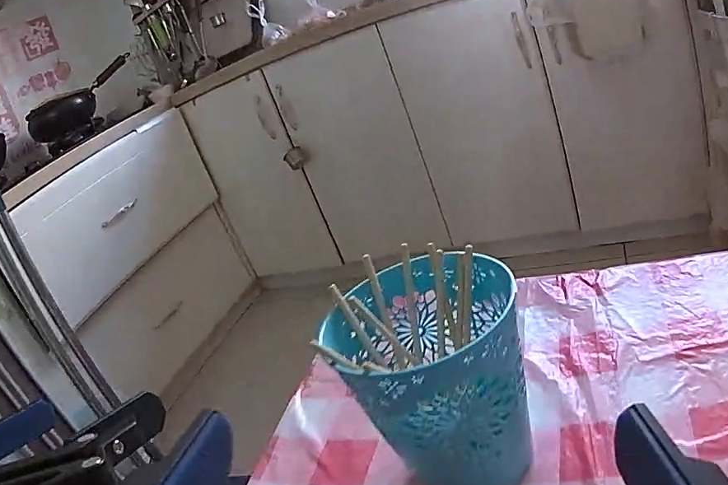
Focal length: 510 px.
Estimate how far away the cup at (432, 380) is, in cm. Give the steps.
Real size ≈ 11.0 cm
Opposite edges: (350, 389), (522, 372)
Size in pixels = √((522 - 350)² + (389 - 372)²) = 173 px
Distance = focal length × real size / size in pixels = 510 × 11.0 / 173 = 32.4 cm
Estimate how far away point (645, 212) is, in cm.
123.3
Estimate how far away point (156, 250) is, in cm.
131.0
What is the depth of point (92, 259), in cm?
109.1
